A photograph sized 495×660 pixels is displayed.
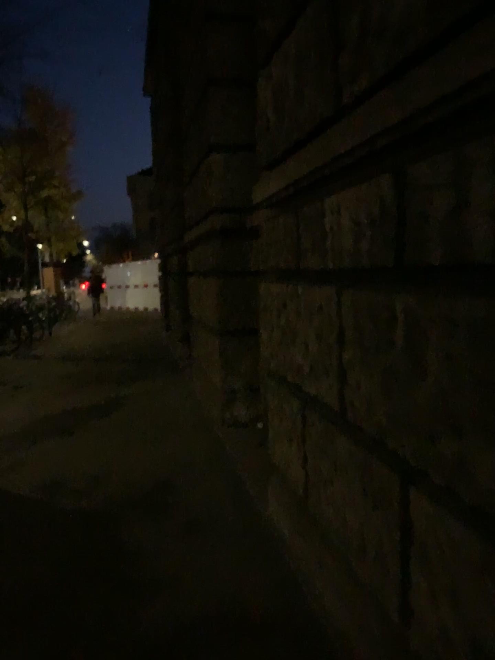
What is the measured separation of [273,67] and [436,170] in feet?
5.04

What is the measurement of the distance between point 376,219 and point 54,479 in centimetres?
300

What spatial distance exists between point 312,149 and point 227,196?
270cm

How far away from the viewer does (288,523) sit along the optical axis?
2672mm

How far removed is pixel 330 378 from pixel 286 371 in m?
0.59

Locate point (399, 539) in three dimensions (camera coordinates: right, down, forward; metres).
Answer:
(0.42, 0.60, 1.53)

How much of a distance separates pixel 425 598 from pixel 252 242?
325 centimetres

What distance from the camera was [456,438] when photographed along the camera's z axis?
1.21 metres

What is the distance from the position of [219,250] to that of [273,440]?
2185mm

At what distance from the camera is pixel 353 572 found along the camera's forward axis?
1.91m

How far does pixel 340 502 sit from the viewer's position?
1994mm

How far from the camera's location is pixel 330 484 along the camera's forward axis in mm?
2084

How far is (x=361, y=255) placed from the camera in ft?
5.60

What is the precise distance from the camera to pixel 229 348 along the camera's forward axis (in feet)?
15.8

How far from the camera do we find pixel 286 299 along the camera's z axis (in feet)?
8.52

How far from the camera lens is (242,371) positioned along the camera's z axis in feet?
15.8

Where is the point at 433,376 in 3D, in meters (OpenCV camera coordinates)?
(0.44, 0.13, 1.31)

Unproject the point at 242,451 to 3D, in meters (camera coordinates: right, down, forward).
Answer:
(-0.03, 0.93, 4.02)
